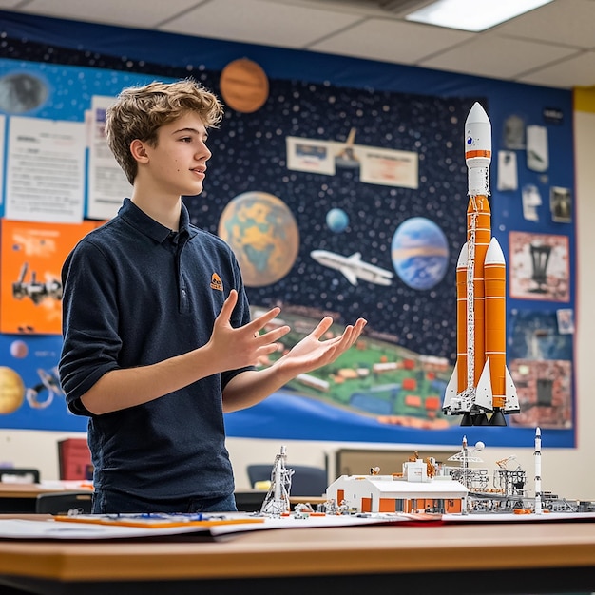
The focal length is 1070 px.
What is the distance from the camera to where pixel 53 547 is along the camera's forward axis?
1.21m

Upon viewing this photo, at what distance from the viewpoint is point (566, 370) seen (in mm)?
7035

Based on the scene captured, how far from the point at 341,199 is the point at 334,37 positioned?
37.8 inches

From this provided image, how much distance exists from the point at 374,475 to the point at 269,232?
13.3 feet

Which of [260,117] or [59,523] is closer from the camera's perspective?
[59,523]

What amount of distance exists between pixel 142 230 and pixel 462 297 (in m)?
1.11

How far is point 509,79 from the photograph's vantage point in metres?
7.04

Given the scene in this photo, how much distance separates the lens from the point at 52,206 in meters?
5.77

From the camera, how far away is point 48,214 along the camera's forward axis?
18.9ft

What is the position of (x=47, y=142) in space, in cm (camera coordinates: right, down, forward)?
(-135, -84, 581)

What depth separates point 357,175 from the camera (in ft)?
21.7

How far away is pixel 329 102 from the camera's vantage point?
21.6 ft

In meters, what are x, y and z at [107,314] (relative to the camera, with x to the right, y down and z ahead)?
(-0.37, 0.03, 2.07)

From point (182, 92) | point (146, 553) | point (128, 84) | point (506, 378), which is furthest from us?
point (128, 84)

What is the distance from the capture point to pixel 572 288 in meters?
7.14

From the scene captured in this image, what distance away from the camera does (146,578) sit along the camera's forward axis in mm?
1155

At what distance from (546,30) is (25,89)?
116 inches

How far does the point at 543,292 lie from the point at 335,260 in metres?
1.48

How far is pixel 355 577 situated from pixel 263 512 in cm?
72

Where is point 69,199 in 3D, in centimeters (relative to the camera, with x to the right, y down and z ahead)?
(-123, -53, 581)

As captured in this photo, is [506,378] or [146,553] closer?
[146,553]

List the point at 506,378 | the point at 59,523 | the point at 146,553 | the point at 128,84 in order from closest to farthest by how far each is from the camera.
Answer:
the point at 146,553 < the point at 59,523 < the point at 506,378 < the point at 128,84

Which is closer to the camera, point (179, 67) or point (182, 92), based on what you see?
point (182, 92)
